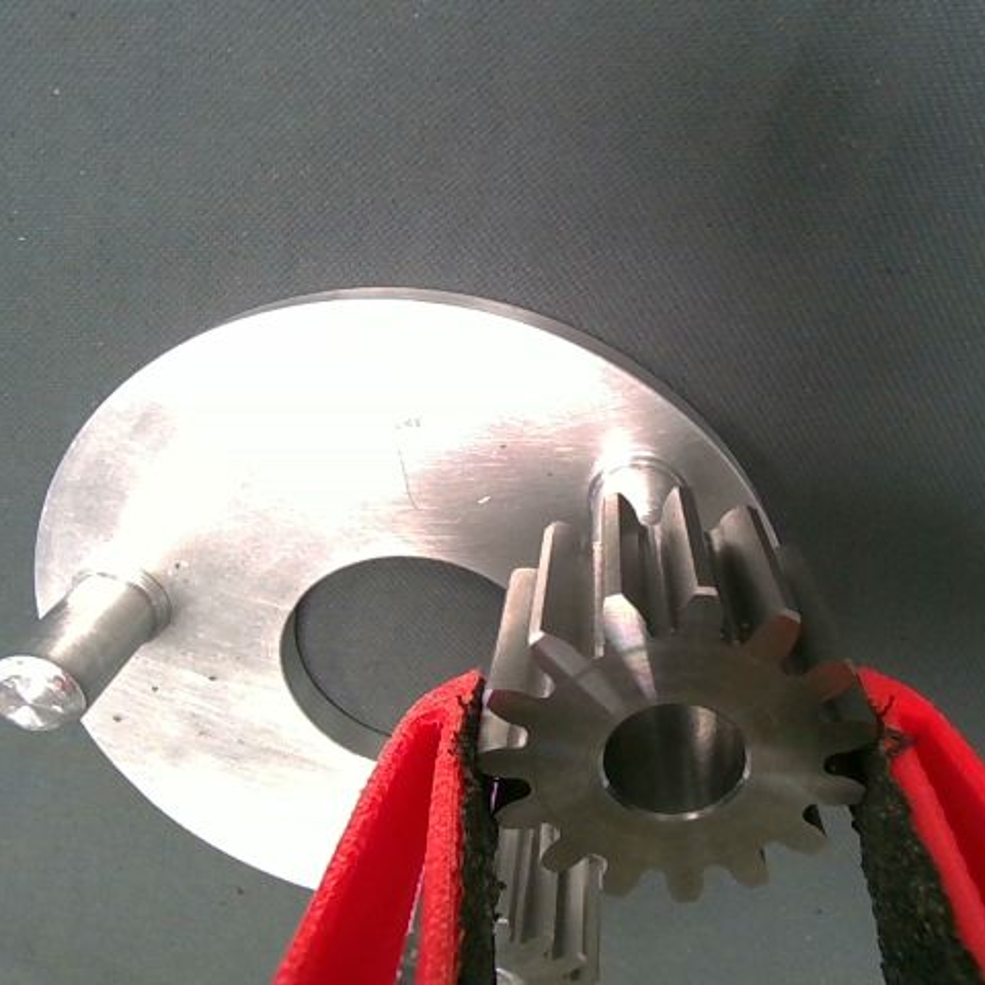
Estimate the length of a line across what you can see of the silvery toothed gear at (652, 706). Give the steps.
True span: about 4.7 cm
Opposite edges: (548, 529), (756, 883)
Span in the image = sqrt((756 - 548)^2 + (883 - 529)^2) = 411 px
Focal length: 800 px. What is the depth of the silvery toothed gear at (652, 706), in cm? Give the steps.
Distance from the camera = focal length * true span / span in the image = 800 * 4.7 / 411 = 9.1 cm
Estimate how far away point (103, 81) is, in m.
0.105
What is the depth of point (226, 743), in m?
0.151
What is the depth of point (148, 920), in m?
0.187
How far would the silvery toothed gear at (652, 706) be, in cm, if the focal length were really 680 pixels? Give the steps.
Distance from the camera = focal length * true span / span in the image = 680 * 4.7 / 411 = 7.8 cm
